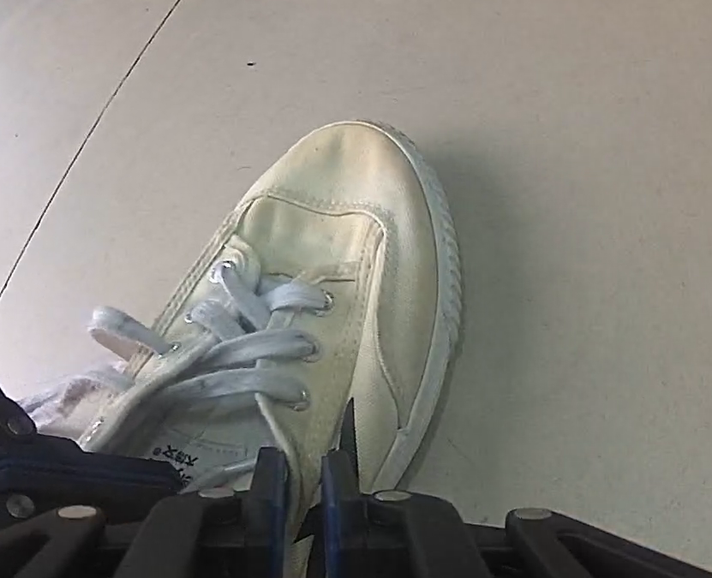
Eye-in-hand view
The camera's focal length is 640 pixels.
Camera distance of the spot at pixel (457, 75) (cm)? Approximately 28.5 centimeters
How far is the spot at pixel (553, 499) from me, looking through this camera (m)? Approximately 0.173 meters
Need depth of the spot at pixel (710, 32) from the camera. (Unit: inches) Approximately 9.5 inches
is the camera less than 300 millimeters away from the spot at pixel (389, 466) Yes
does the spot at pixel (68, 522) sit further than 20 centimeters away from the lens No
